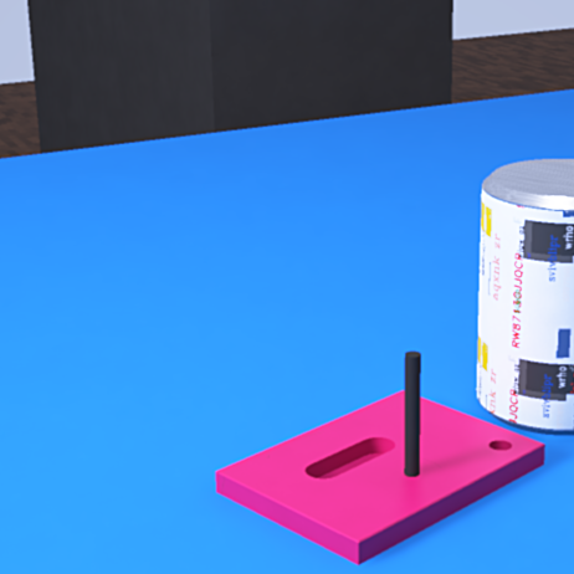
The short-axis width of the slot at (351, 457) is 0.015 metres.
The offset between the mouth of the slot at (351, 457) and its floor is 0.008 metres.
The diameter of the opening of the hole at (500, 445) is 0.010 metres.
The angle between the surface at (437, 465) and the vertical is 90°.
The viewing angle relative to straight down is 71°.
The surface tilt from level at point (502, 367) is 90°.
